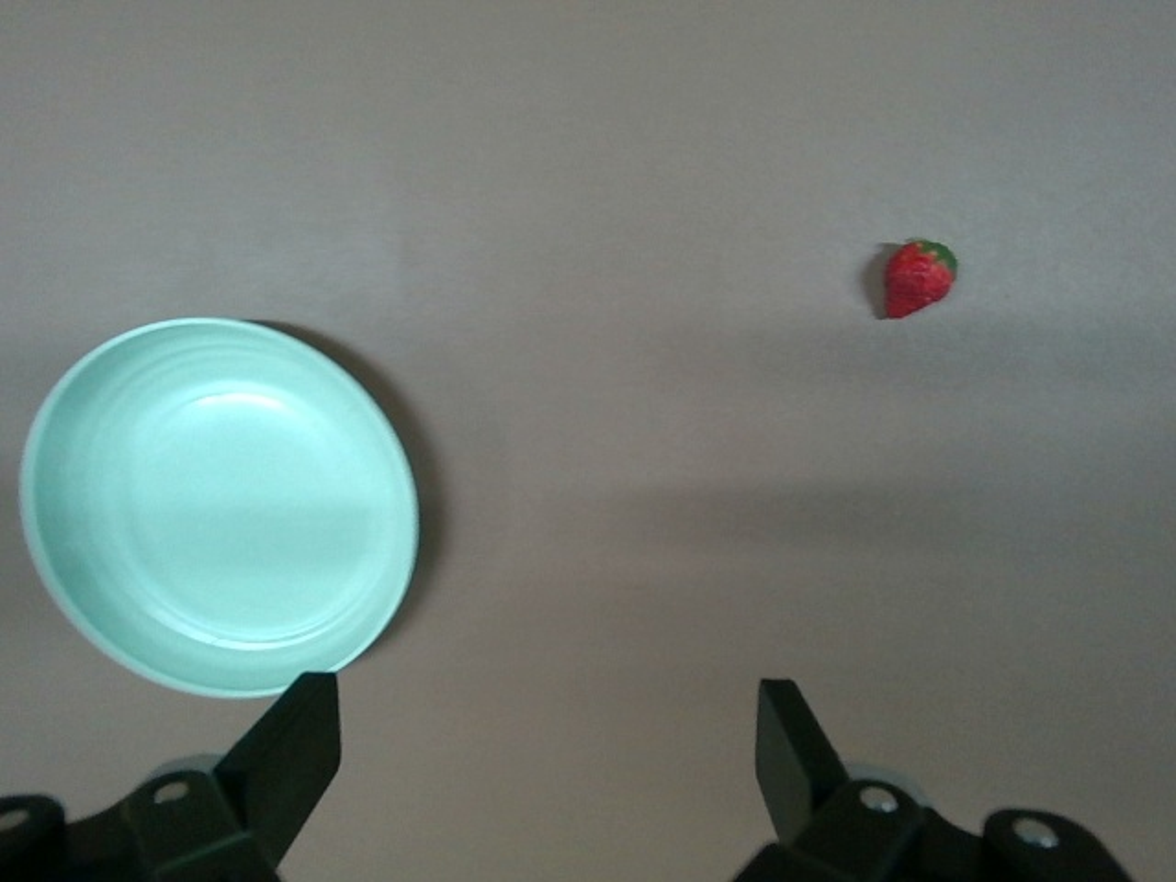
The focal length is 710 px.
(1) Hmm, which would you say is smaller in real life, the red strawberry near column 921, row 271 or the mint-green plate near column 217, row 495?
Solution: the red strawberry
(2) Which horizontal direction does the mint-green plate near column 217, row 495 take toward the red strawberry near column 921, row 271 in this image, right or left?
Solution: right
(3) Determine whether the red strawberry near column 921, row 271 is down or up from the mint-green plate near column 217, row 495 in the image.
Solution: up
